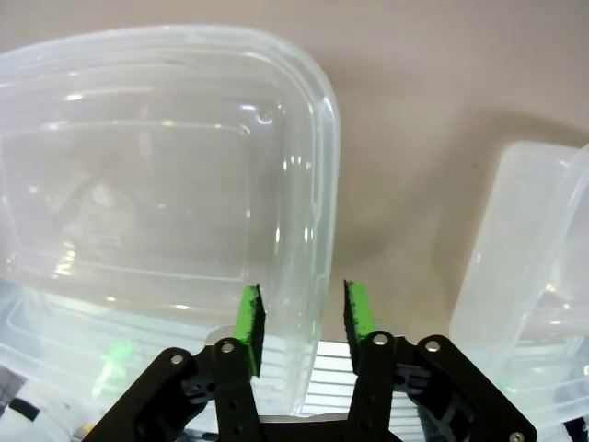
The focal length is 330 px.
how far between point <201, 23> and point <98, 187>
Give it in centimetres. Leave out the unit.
13.5
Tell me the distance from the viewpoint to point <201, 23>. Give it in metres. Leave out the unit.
0.167
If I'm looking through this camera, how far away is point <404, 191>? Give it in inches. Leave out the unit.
8.0
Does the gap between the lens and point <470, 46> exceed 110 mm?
Yes
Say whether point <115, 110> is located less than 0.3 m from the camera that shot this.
Yes
